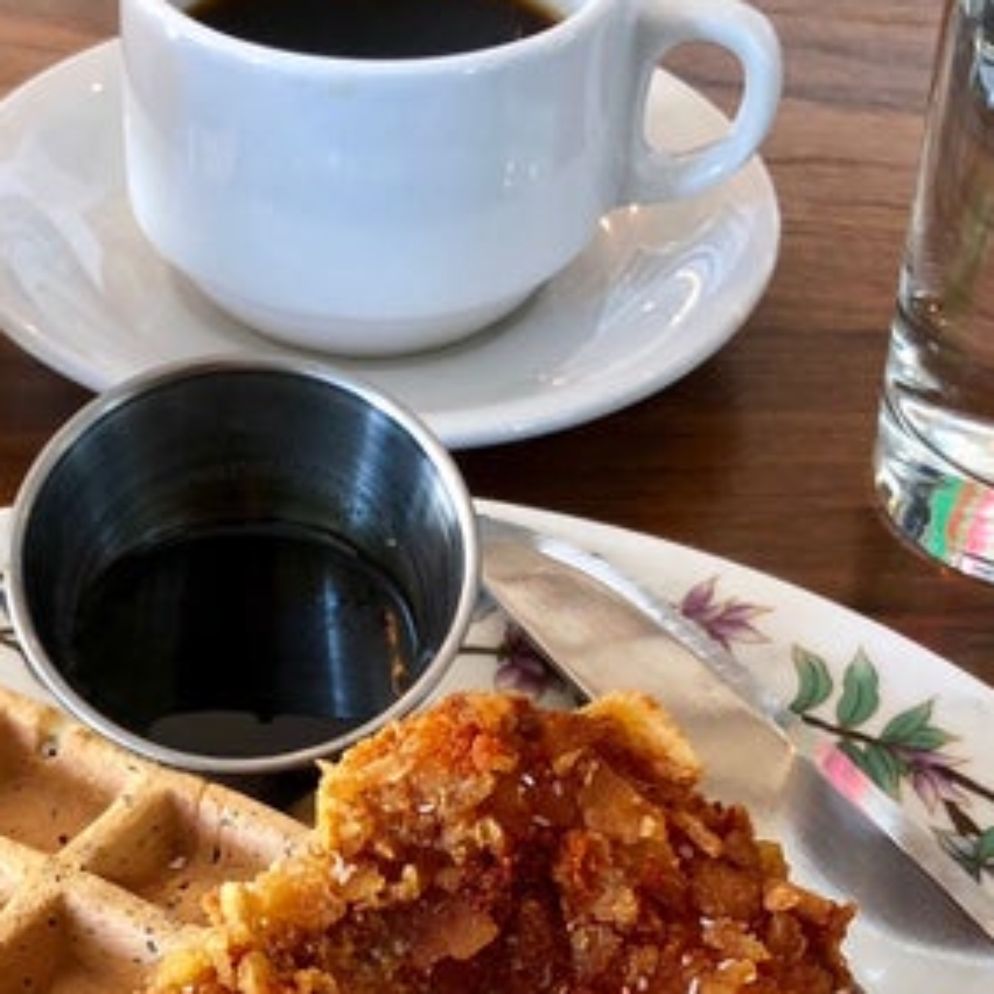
The camera's distance to the coffee cup @ <400, 89> comes out to 20.6 inches.
Of pixel <446, 883> and pixel <659, 470>, the shallower in depth is pixel <446, 883>.
The distance between the lens and the coffee saucer @ <470, 393> is 22.1 inches.
Ranking pixel <869, 491> and pixel <82, 15> by depth, the farther comes out as pixel <82, 15>.
Between the coffee saucer @ <470, 393> and the coffee cup @ <400, 89>, the distance is 2.3 inches.
Taking depth into account, pixel <869, 491> and pixel <659, 470> are 1.4 inches apart.
